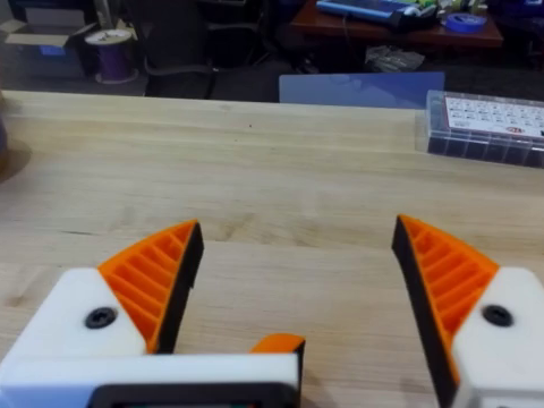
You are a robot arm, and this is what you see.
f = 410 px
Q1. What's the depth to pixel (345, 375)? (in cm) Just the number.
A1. 30

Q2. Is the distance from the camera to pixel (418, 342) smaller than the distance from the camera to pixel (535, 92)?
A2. Yes.

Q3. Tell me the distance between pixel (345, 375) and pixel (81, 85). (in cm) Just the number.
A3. 317

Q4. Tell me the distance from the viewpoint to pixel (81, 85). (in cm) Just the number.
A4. 298

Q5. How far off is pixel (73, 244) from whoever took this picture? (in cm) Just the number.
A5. 41

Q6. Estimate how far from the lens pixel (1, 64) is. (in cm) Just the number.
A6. 330

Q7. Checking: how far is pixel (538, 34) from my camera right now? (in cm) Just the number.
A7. 304

